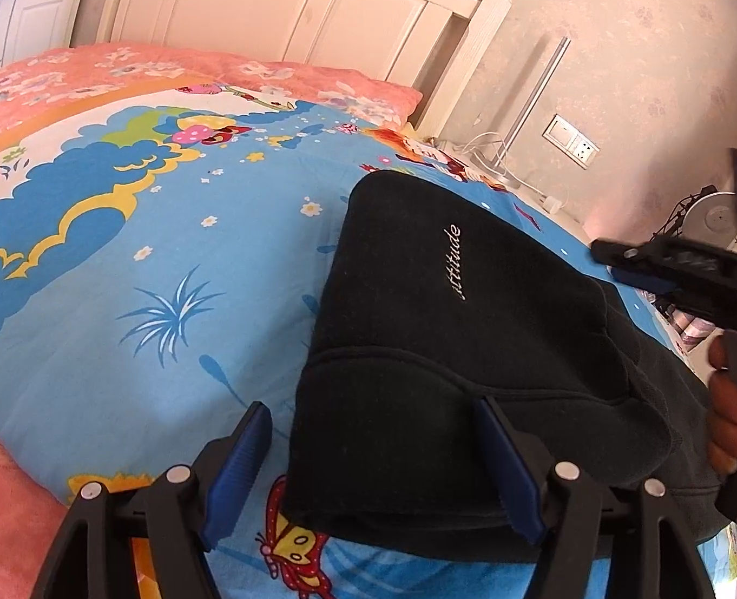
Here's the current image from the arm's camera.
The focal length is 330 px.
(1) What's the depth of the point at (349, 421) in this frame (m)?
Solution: Somewhere near 0.09 m.
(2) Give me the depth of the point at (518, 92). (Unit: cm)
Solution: Looks like 74 cm.
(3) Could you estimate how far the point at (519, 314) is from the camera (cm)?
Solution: Approximately 17 cm.
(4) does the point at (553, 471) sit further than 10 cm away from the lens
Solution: no
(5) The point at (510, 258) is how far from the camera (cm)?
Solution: Approximately 20 cm.
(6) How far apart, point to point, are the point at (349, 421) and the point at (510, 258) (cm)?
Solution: Close to 16 cm.
